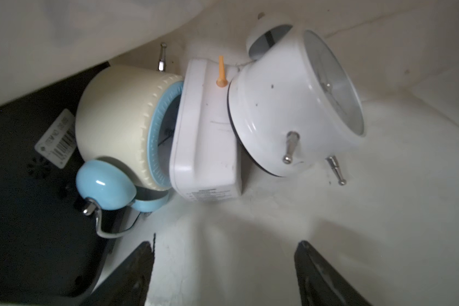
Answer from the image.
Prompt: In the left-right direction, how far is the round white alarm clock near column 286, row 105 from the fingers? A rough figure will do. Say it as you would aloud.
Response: three centimetres right

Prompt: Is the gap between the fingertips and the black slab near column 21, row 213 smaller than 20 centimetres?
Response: yes

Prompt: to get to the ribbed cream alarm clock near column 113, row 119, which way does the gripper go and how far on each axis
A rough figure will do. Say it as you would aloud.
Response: seven centimetres left, five centimetres up and five centimetres forward

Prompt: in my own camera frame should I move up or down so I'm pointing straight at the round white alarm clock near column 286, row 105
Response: up

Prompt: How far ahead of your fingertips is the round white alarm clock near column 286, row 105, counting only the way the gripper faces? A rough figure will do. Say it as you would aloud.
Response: three centimetres

